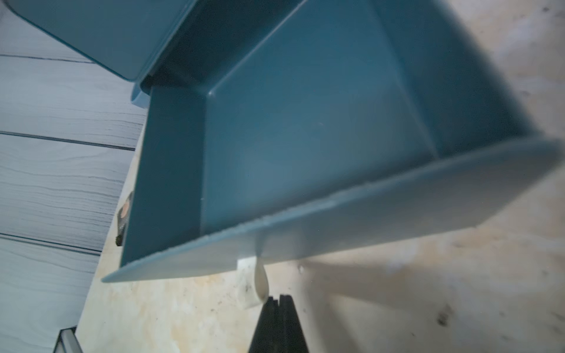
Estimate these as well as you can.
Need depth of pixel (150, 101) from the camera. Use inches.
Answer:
6.3 inches
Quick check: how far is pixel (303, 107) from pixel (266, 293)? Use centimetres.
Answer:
10.0 centimetres
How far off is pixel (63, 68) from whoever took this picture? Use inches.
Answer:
15.9 inches
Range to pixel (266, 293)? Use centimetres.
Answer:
9.3 centimetres
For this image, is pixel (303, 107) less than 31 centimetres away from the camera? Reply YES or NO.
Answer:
YES
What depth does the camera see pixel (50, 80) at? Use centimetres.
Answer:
39.6 centimetres
